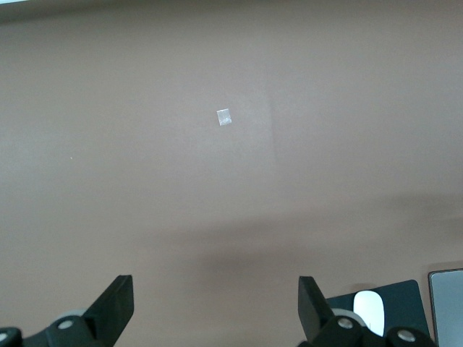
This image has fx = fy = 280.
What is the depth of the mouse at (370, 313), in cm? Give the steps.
Physical span: about 5.3 cm
Endpoints: (356, 313), (383, 313)
Span in the image = 383 - 356 = 27 px
Depth = focal length * physical span / span in the image = 280 * 5.3 / 27 = 55.0 cm
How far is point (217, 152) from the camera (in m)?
0.56
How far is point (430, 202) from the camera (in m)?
0.55
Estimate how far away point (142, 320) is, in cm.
58.5
